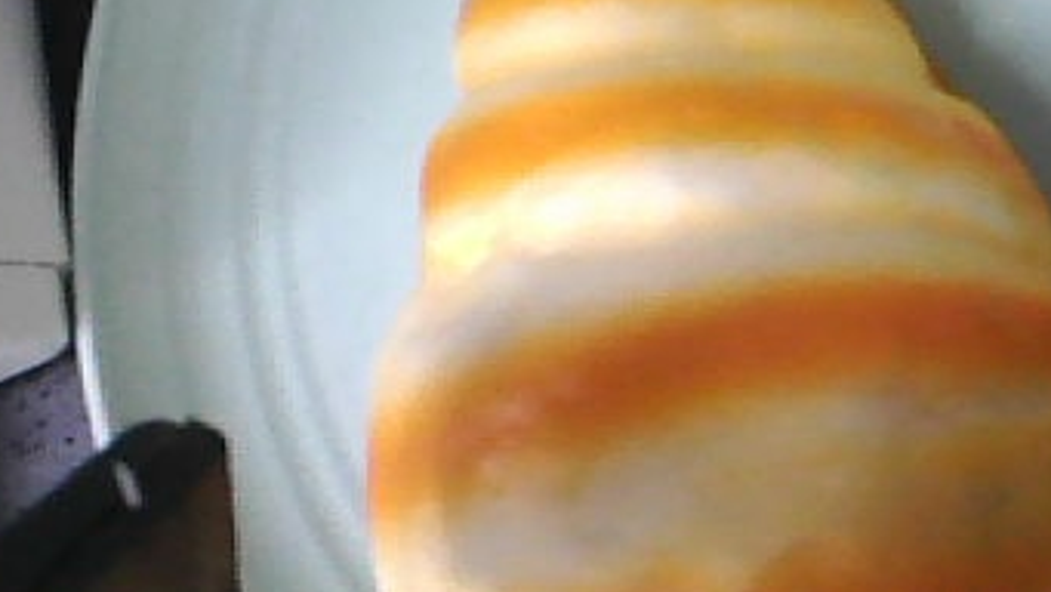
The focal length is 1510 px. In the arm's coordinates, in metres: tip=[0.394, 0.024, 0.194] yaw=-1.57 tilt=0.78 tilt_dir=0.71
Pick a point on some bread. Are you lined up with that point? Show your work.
Bread: at (738, 390)
Where the gripper would land if lowered straight down: (768, 511)
Gap right in the image: about -0.001 m
Gap up in the image: about 0.010 m
Image right, in the arm's axes = (cos(yaw), sin(yaw)) = (cos(-1.57), sin(-1.57)) = (0.001, -1.000)
Image up, in the arm's axes = (-sin(yaw), cos(yaw)) = (1.000, 0.001)
Move = gap right * image right + gap up * image up = -0.001 * (0.001, -1.000) + 0.010 * (1.000, 0.001) = (0.010, 0.001) m
Goal = tip + move = (0.394, 0.024) + (0.010, 0.001) = (0.404, 0.025) m
Length of the move = sqrt(0.010^2 + 0.001^2) = 0.010 m
Lined up (within 0.02 m)? 0.010 < 0.02, so yes
